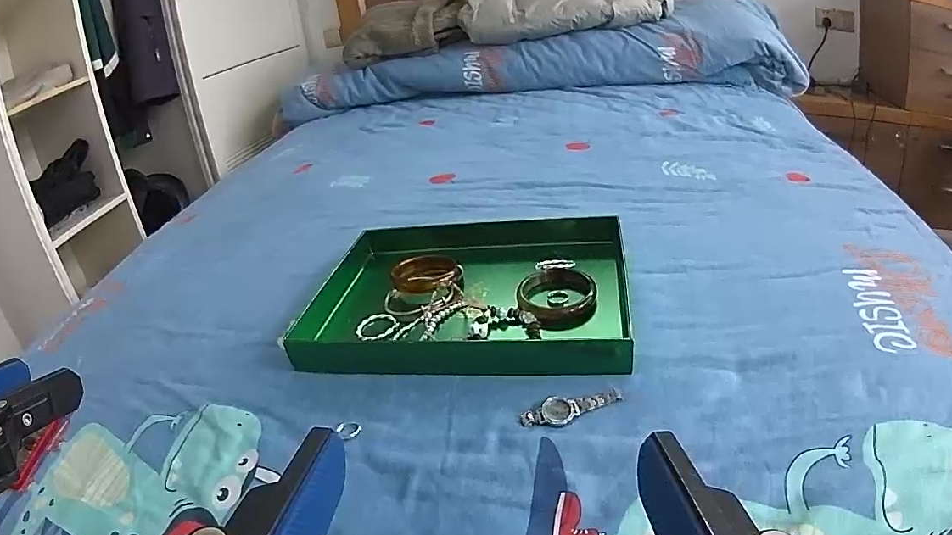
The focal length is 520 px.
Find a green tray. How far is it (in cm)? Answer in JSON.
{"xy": [327, 353], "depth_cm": 43.4}
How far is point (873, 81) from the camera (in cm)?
140.7
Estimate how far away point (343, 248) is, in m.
0.656
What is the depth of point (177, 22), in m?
1.252
